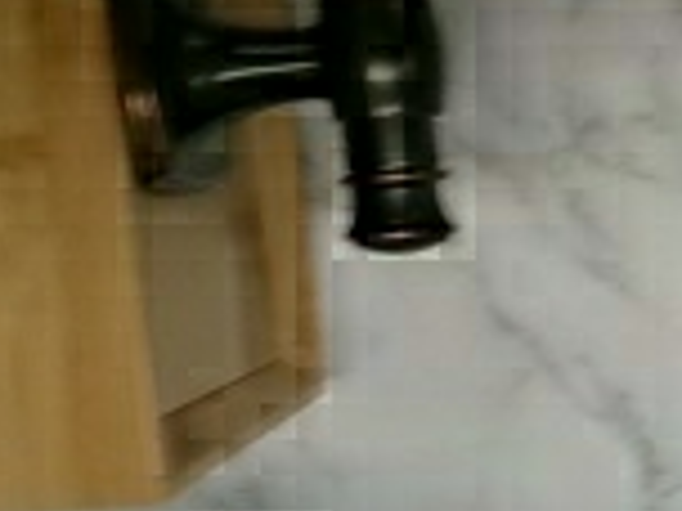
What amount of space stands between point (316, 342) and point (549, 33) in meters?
0.11

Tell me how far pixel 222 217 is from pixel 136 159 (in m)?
0.06

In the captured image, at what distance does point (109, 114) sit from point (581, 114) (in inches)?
6.02

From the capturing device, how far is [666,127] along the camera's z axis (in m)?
0.37

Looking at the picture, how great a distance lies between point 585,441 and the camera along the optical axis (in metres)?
0.38

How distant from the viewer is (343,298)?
0.40m

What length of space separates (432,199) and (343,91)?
30mm

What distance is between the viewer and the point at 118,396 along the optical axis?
10.68 inches

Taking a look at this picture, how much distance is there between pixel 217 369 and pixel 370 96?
3.02 inches

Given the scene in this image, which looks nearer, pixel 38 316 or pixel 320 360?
pixel 38 316

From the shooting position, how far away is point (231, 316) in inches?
13.33

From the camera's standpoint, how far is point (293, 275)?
0.38m

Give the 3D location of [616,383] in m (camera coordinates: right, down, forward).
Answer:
(0.076, 0.036, 0.379)

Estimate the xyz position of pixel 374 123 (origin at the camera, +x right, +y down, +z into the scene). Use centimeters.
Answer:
(0.7, -2.8, 29.3)

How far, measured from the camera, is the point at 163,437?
27.3cm

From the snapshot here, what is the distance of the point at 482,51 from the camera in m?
0.38

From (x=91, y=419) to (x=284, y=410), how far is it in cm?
8.3

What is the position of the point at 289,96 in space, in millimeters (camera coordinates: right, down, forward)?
(-11, -35, 304)

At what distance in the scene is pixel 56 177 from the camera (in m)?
0.27

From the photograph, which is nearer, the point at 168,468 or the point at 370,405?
the point at 168,468

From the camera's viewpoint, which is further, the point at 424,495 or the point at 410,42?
the point at 424,495
